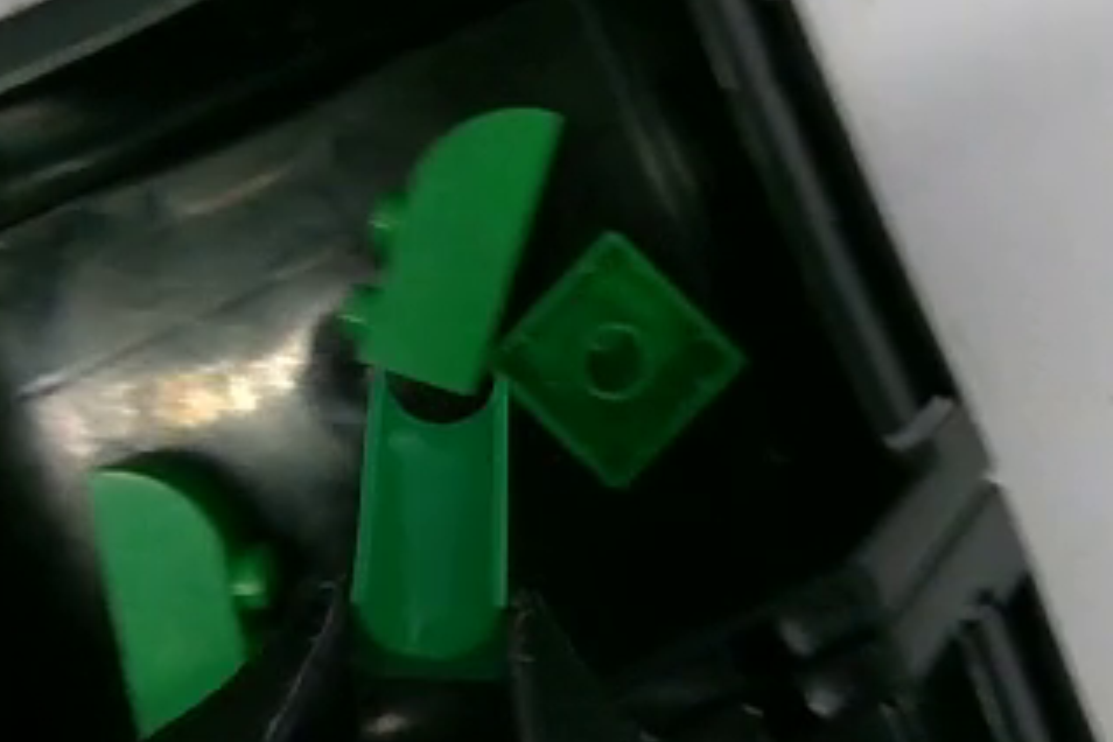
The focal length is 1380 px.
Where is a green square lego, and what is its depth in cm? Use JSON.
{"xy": [614, 358], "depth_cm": 23.2}
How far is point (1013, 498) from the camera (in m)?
0.261
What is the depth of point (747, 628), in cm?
18.1
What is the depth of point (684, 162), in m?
0.245
